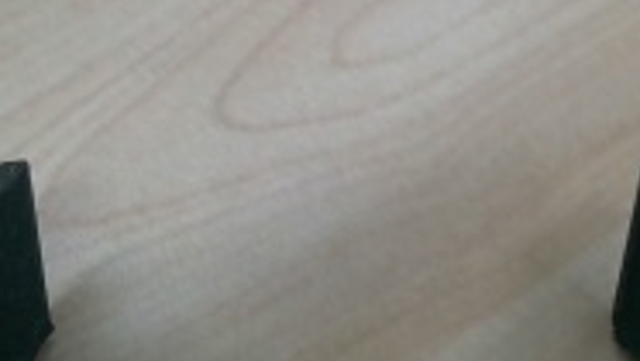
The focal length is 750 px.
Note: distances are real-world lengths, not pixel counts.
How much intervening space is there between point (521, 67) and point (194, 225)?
0.239ft

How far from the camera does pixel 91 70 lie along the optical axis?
5.59 inches

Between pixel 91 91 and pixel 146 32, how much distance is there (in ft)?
0.056

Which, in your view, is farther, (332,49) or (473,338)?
(332,49)

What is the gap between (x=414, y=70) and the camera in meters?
0.149

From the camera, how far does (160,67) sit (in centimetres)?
14.4

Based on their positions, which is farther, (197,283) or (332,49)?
(332,49)

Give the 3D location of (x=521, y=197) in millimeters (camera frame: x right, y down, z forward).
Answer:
(36, 3, 137)

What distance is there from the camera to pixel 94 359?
0.115 meters

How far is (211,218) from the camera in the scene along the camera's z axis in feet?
0.424

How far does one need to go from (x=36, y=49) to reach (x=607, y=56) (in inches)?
4.47

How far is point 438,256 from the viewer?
130 mm

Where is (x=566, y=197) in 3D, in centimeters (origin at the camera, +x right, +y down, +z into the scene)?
(4.5, 0.3, 13.8)

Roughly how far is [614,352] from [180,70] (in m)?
0.093

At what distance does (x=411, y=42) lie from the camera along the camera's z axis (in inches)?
6.00

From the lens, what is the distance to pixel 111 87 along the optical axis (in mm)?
141

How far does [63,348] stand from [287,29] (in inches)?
2.97

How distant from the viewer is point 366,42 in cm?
15.1

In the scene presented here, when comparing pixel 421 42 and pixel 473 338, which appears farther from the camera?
pixel 421 42

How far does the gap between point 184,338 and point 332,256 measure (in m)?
0.029

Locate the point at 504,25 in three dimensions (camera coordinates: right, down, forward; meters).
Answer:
(0.037, -0.031, 0.157)
